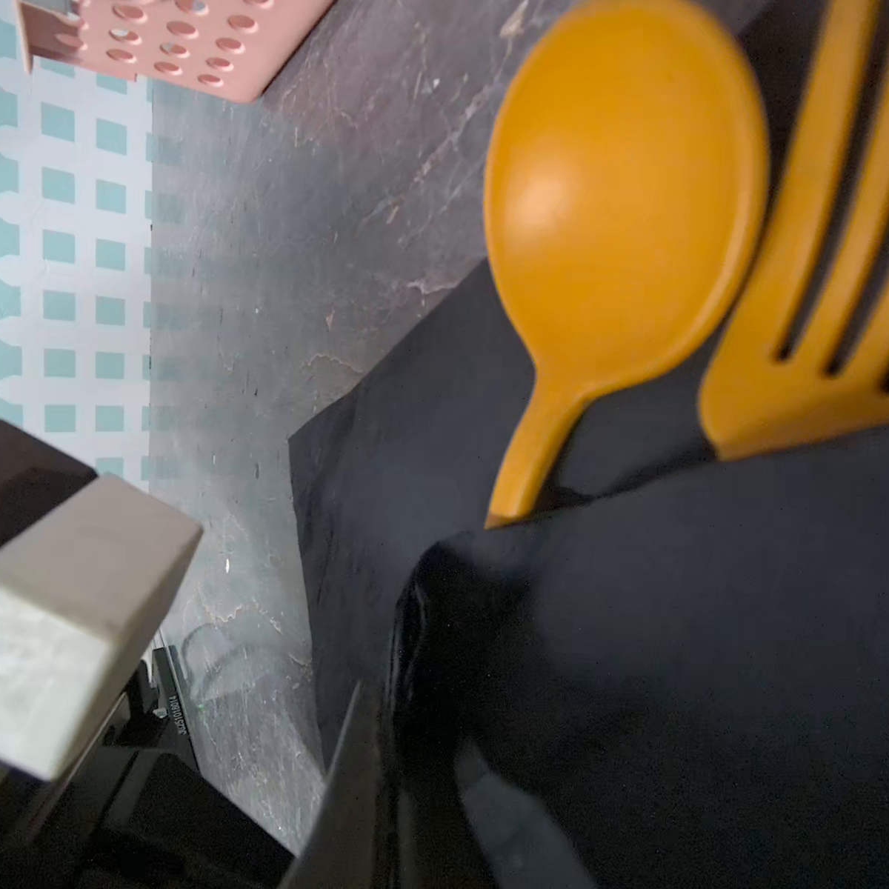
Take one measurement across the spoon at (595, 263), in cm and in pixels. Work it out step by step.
Real size ≈ 3.5 cm
Edge pixels: (491, 264), (747, 262)
Size in pixels = sqrt((747 - 491)^2 + (264 - 262)^2) = 256 px
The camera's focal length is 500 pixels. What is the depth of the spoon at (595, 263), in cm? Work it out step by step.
Depth = focal length * real size / size in pixels = 500 * 3.5 / 256 = 6.8 cm
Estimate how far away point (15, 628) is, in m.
0.064
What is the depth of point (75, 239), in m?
0.559
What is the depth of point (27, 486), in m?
0.077
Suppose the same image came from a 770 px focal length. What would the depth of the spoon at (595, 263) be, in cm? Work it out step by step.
Depth = focal length * real size / size in pixels = 770 * 3.5 / 256 = 10.5 cm
